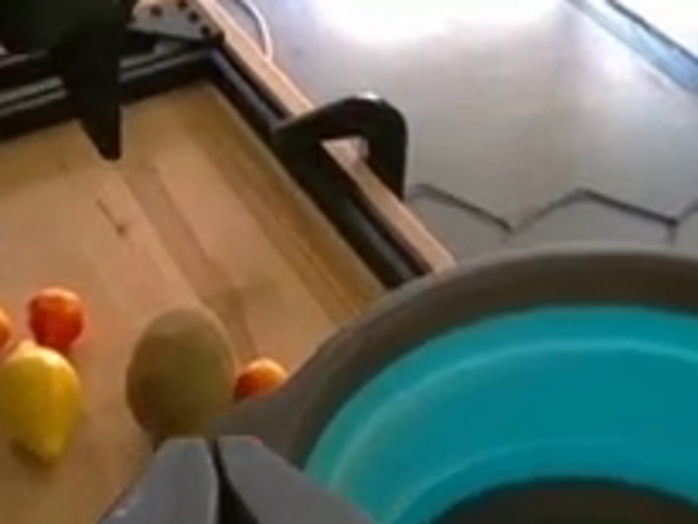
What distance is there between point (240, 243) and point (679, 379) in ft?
1.134

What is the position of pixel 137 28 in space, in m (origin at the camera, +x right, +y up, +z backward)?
(-0.150, 0.165, -0.770)

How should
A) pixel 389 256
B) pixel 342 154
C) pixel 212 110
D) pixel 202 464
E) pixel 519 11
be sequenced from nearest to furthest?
pixel 202 464, pixel 389 256, pixel 342 154, pixel 212 110, pixel 519 11

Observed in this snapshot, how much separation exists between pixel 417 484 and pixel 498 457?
1.11 inches

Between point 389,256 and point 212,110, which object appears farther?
point 212,110

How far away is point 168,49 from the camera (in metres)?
0.758

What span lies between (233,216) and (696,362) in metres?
0.368

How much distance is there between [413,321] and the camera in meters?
0.313

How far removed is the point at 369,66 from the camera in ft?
7.650

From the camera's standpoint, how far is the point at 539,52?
2.393 metres

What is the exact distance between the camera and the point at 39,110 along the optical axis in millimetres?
711

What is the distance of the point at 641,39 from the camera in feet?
7.990

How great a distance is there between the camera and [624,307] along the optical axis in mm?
334

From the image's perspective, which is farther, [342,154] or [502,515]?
[342,154]

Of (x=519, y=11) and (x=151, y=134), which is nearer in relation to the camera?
(x=151, y=134)

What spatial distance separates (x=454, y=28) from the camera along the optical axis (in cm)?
244.8

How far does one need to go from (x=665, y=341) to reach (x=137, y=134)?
45.4cm

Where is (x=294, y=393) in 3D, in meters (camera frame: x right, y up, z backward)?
(-0.015, -0.033, -0.284)

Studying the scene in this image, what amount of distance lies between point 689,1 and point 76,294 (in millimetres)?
2202

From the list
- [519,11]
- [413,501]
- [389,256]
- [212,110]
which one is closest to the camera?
[413,501]

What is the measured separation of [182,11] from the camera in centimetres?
78.9

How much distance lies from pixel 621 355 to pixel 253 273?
0.317 m

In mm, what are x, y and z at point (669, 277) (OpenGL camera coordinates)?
(86, -5, -332)
